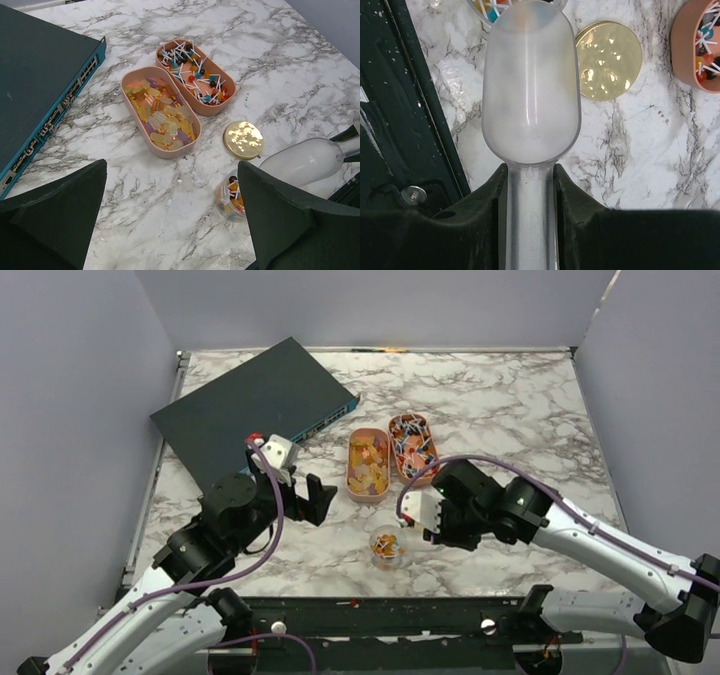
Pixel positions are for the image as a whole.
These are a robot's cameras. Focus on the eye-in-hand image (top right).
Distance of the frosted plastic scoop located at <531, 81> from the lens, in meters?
0.129 meters
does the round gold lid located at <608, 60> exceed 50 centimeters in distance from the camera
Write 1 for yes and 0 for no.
0
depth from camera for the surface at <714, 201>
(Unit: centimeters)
39.8 centimeters
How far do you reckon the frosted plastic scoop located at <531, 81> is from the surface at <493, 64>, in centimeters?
2.5 centimeters
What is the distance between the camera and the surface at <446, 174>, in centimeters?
29.5 centimeters
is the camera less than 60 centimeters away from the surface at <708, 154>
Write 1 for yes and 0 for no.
1
